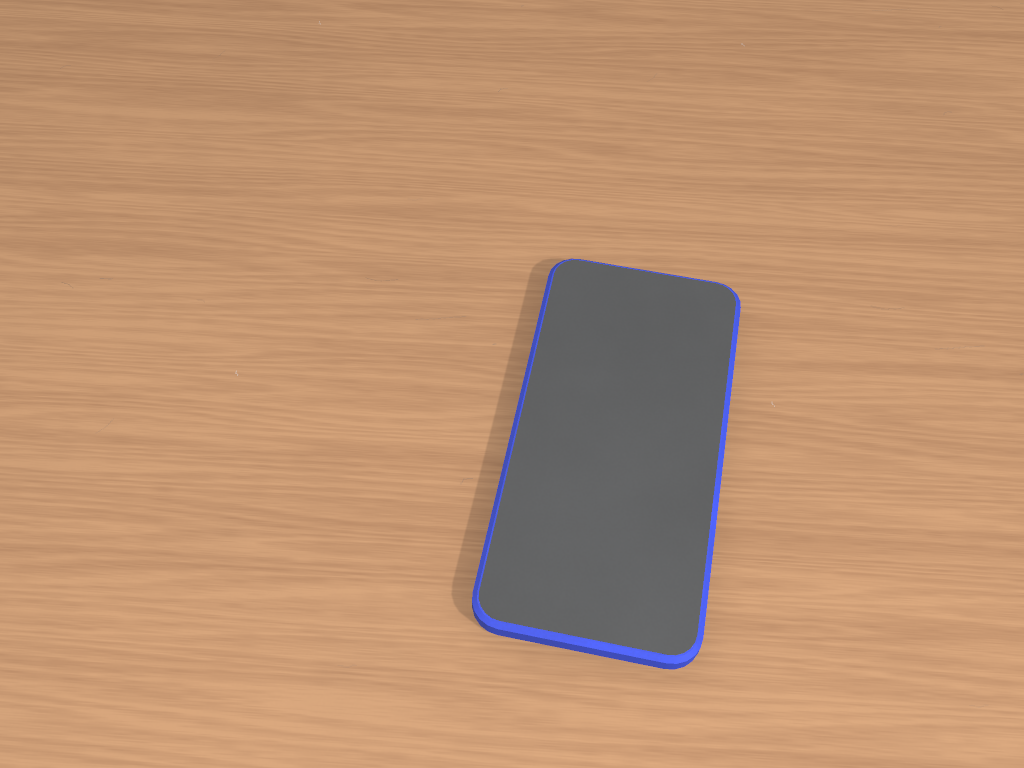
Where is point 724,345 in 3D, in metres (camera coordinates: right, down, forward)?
(0.073, -0.013, 0.374)

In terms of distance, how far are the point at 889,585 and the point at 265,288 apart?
0.769ft

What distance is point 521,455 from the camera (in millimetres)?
349

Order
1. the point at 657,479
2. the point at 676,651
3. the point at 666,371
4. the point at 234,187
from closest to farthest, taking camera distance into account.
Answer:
the point at 676,651, the point at 657,479, the point at 666,371, the point at 234,187

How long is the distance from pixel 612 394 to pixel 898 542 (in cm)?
10.1

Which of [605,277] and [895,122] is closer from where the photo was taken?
[605,277]

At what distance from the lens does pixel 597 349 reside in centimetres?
37.2

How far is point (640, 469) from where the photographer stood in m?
0.347

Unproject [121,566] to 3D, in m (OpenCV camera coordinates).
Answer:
(-0.120, 0.056, 0.335)

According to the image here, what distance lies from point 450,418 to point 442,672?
8.7 cm

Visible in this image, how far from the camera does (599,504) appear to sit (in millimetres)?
340

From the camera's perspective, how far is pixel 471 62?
46.2 cm

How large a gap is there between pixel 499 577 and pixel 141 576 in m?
0.110

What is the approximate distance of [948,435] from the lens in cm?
36.5

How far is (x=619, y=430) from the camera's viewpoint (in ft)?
1.163

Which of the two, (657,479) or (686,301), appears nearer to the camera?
(657,479)

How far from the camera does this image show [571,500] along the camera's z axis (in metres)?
0.340

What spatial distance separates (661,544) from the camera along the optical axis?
1.091 feet

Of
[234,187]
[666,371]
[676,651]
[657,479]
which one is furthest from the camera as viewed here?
[234,187]

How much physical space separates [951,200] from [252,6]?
305mm

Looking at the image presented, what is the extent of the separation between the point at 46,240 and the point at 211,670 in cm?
18.4

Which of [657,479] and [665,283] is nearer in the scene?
[657,479]

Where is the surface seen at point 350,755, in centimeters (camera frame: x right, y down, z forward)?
(-4.5, 10.4, 30.5)
